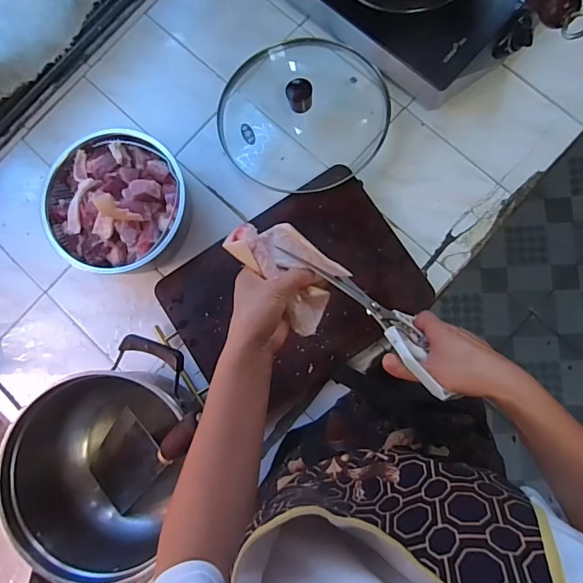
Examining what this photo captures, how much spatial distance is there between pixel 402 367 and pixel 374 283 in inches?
8.30

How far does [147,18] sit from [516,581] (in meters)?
0.893

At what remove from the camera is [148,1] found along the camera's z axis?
29.67 inches

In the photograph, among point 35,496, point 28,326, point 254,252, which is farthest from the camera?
point 28,326

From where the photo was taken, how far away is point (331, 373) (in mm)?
618

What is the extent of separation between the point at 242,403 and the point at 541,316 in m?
1.177

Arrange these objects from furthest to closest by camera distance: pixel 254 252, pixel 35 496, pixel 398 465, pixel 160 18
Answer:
pixel 160 18 → pixel 35 496 → pixel 254 252 → pixel 398 465

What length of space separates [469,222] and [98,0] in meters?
0.658

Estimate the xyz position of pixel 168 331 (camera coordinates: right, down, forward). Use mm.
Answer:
(-186, 61, 658)

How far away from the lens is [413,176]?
663 millimetres

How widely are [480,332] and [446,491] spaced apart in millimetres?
1119

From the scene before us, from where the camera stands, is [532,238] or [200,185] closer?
[200,185]

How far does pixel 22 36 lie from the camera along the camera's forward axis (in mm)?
636

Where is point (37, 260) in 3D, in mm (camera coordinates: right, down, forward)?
(-404, -50, 699)

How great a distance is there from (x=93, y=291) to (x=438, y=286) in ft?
1.740

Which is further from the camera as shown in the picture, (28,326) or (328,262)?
(28,326)

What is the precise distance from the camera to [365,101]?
68.6 centimetres

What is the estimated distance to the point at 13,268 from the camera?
70.5 cm

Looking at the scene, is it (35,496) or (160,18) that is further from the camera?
(160,18)

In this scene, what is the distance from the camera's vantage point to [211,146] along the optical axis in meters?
0.680

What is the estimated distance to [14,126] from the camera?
28.85 inches

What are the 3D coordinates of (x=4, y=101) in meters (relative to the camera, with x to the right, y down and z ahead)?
(-0.444, -0.293, 0.686)

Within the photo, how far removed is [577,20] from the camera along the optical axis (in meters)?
0.419
